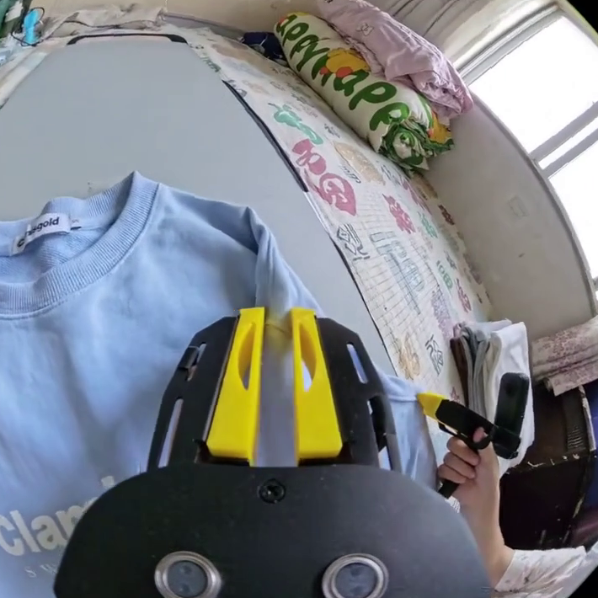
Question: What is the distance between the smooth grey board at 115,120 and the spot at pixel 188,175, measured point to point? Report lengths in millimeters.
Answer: 251 millimetres

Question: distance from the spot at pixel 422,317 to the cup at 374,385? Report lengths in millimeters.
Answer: This photo doesn't show any cup.

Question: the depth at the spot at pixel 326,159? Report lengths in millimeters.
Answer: 755 millimetres

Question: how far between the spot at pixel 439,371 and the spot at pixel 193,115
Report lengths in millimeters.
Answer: 973 millimetres

